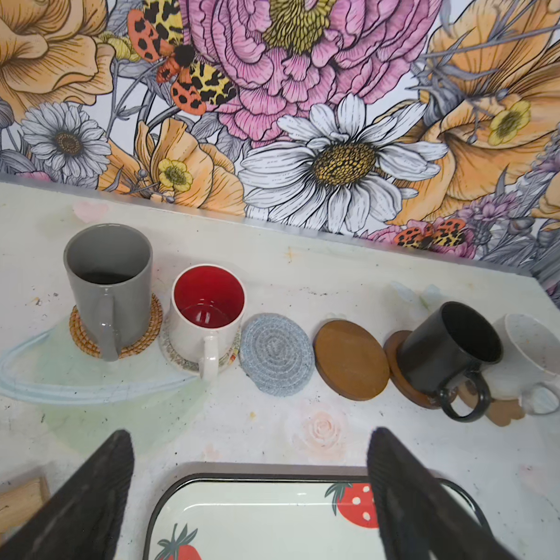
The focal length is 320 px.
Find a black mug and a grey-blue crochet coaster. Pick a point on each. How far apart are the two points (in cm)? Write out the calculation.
Black mug: pixel (445, 351), depth ≈ 37.6 cm
Grey-blue crochet coaster: pixel (277, 348), depth ≈ 42.2 cm
Gap in the image plane ≈ 19.8 cm
Depth gap = 42.2 - 37.6 = 4.6 cm
Total distance = √(gap in the image plane² + depth gap²) = √(19.8² + 4.6²) = 20.3 cm
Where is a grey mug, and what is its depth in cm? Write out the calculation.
Location: (109, 251)
Edges: (98, 224), (133, 342)
Size in pixels = √((133 - 98)² + (342 - 224)²) = 123 px
True size ≈ 13.0 cm
Distance from the camera = focal length · true size / size in pixels = 320 · 13.0 / 123 = 33.8 cm
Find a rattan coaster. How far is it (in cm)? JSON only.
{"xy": [84, 343], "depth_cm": 36.7}
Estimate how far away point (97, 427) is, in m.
0.321
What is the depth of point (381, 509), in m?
0.088
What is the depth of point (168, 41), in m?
0.409
